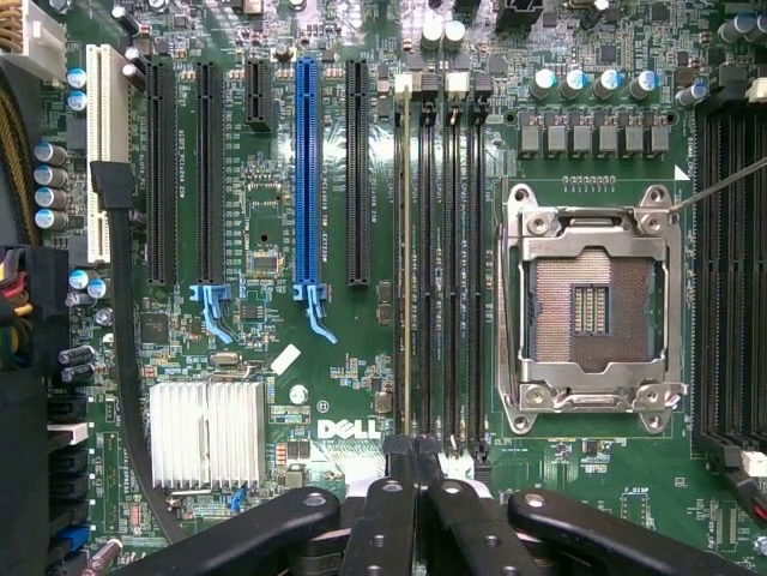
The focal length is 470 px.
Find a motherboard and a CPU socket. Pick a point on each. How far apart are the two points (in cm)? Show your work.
Motherboard: pixel (409, 225), depth ≈ 19.4 cm
CPU socket: pixel (590, 282), depth ≈ 19.2 cm
Difference in the image plane ≈ 7.8 cm
Depth difference = 19.4 − 19.2 = 0.2 cm
Distance = √(difference in the image plane² + depth difference²) = √(7.8² + 0.2²) = 7.8 cm
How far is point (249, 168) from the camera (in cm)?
19.7
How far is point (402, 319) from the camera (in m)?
0.188
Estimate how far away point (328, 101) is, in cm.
19.6
